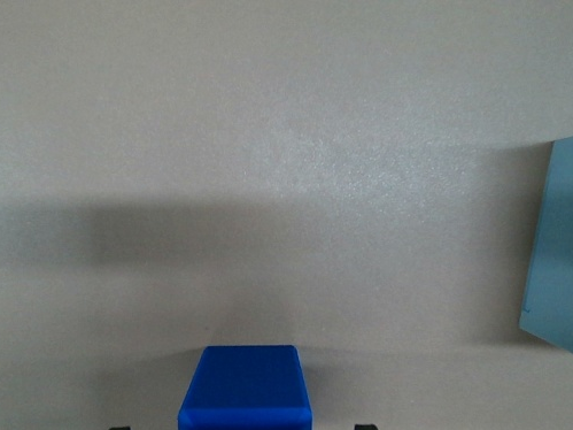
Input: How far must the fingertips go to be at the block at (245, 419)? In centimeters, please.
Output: 0.9 cm
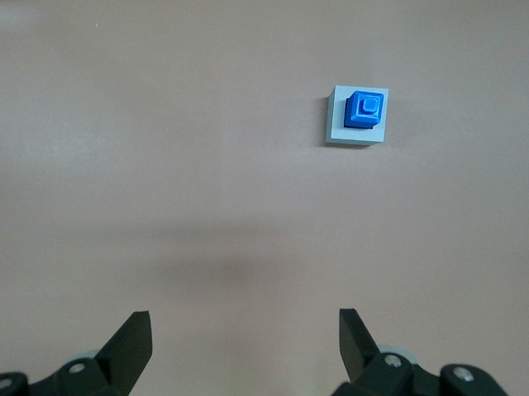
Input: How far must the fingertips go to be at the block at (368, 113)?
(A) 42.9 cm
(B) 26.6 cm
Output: A
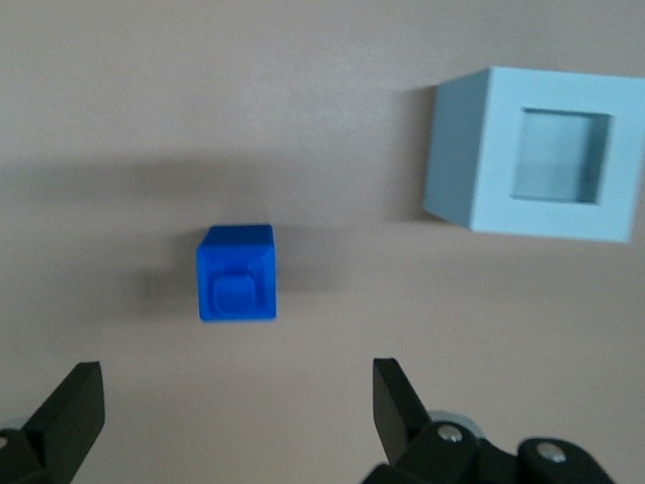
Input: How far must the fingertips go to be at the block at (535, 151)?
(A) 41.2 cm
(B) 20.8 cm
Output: B
